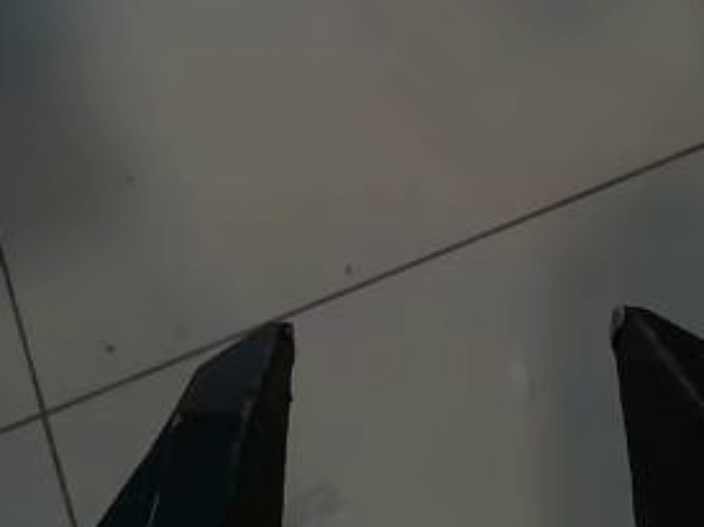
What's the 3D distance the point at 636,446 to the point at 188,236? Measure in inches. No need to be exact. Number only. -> 27
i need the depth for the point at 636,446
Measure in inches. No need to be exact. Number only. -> 4
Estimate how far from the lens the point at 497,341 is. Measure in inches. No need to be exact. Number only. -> 28
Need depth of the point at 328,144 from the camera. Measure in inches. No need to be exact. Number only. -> 31
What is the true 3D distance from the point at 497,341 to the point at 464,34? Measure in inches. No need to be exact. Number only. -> 10
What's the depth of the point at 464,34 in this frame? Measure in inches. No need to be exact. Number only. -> 32
